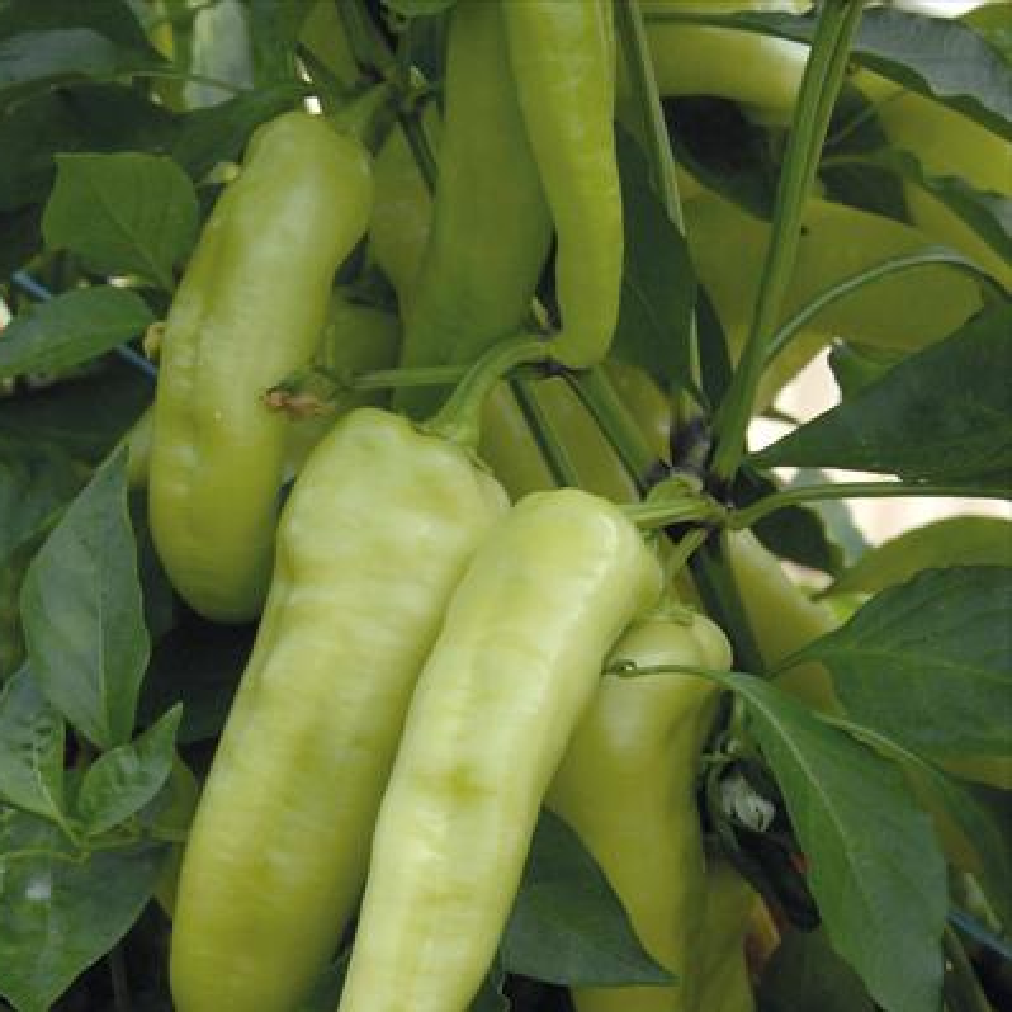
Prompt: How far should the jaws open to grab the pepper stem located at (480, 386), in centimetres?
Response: Just about 0.7 centimetres.

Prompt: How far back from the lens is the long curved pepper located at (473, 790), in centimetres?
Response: 65.8 centimetres.

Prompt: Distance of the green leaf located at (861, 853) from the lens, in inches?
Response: 27.5 inches from the camera.

